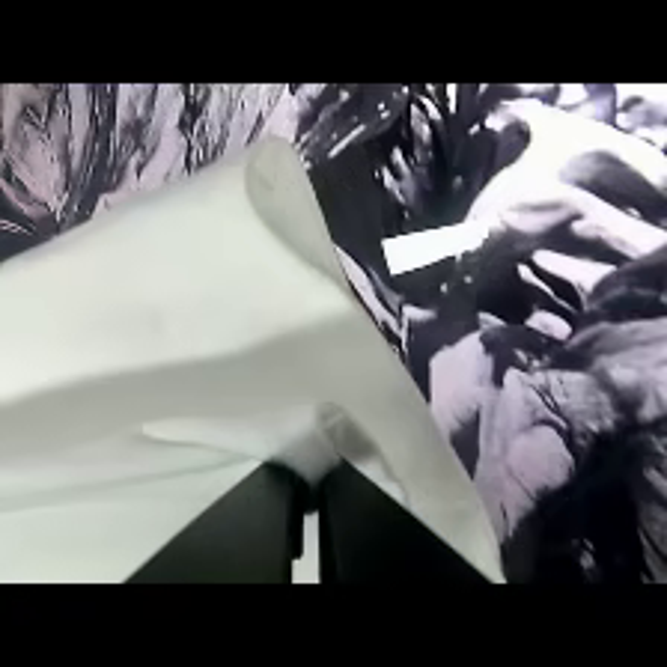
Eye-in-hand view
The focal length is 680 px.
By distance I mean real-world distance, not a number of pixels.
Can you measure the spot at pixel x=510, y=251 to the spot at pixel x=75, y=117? 15.8 centimeters or so.
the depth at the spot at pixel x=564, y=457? Roughly 19.9 centimeters.
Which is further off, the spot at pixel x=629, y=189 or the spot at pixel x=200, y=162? I'd go with the spot at pixel x=200, y=162.
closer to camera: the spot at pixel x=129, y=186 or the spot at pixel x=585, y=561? The spot at pixel x=585, y=561 is closer.
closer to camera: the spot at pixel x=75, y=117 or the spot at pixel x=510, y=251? Closer: the spot at pixel x=510, y=251
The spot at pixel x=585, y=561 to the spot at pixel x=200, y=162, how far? Somewhere around 17.4 centimeters.
